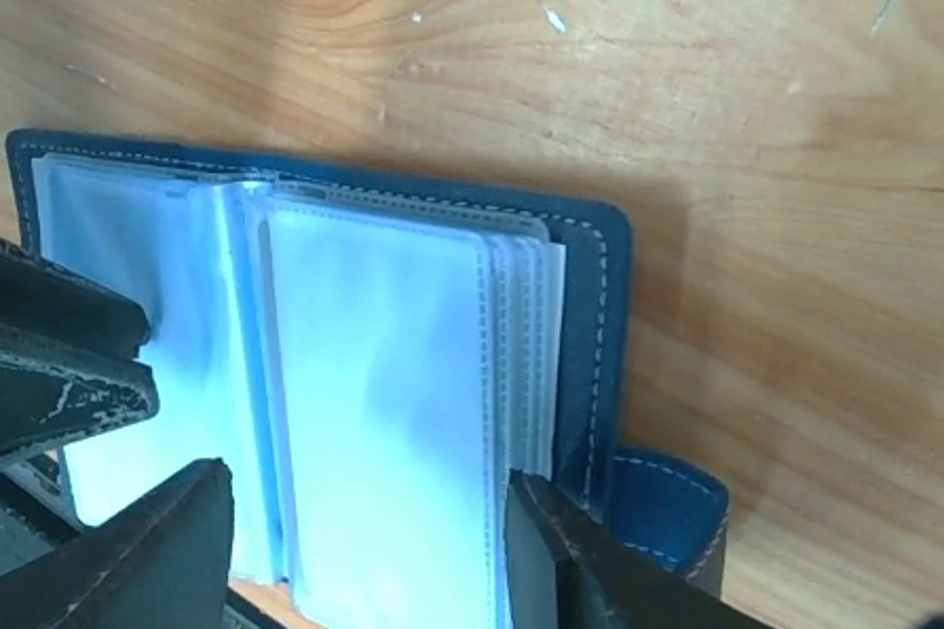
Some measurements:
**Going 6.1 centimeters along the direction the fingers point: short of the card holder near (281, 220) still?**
Nope

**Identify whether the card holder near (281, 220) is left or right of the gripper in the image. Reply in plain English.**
Horizontally, the card holder near (281, 220) is offset from the gripper to the left.

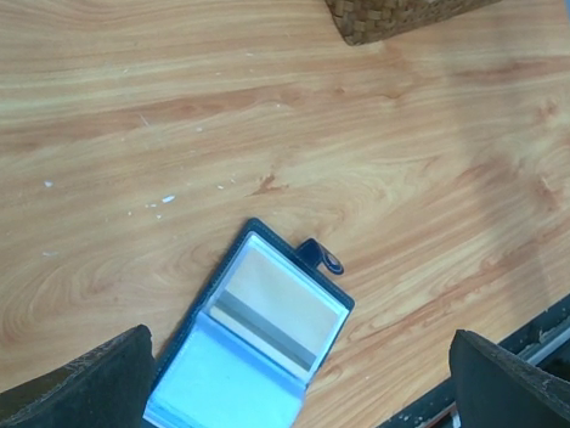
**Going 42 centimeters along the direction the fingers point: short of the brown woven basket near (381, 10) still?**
Nope

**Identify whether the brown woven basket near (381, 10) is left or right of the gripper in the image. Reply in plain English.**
Horizontally, the brown woven basket near (381, 10) is offset from the gripper to the right.

